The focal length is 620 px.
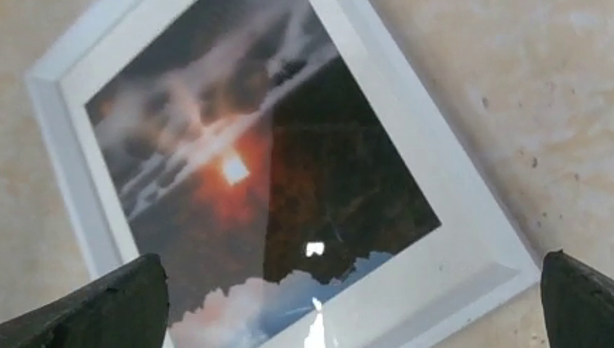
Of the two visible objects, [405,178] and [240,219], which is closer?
[405,178]

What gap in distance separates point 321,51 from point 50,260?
0.353 m

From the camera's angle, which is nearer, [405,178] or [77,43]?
[405,178]

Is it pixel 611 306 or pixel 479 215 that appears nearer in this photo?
pixel 611 306

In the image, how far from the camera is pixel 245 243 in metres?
0.517

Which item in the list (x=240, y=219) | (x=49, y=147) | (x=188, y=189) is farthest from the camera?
(x=49, y=147)

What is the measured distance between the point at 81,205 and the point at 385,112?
320mm

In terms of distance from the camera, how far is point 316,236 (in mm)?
483

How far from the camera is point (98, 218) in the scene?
61.0cm

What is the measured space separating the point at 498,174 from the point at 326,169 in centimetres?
13.7

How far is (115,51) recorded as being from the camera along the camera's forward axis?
2.085 ft

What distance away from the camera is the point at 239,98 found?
54.3cm

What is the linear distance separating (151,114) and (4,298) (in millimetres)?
259

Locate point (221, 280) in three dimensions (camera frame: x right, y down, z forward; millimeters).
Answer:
(-70, 90, 526)

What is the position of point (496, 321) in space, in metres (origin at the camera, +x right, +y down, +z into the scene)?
(0.128, 0.099, 0.402)

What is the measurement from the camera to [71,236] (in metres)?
0.629

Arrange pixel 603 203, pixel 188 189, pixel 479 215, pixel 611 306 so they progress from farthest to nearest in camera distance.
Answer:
pixel 188 189, pixel 479 215, pixel 603 203, pixel 611 306

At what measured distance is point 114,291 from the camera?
0.383ft

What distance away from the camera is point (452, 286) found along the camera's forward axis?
41.8 cm

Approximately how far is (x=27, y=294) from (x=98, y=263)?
12.1 centimetres

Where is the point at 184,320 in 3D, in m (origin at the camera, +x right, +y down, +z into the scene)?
(-0.104, 0.126, 0.540)

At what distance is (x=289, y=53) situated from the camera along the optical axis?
52.1cm

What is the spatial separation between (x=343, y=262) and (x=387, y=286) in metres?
0.041
